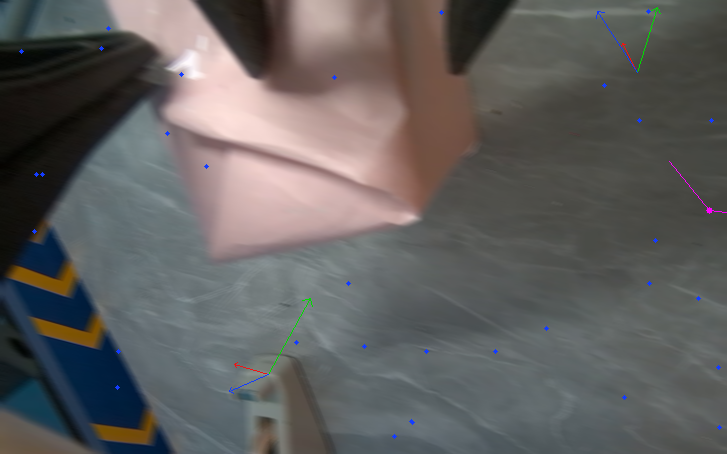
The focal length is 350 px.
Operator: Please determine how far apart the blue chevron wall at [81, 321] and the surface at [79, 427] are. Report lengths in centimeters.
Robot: 14.1 cm
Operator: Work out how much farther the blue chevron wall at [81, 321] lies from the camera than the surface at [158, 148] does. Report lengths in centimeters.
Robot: 18.9 cm
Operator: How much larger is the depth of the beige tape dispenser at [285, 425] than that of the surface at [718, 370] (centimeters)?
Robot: 12.0 cm
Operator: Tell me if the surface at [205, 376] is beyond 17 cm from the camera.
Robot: Yes
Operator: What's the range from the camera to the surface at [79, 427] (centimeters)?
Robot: 47.6 cm
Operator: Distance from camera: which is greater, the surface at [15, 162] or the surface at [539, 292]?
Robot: The surface at [539, 292]
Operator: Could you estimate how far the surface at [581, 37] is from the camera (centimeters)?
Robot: 17.2 cm
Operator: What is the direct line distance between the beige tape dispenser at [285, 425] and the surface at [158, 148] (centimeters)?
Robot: 26.1 cm
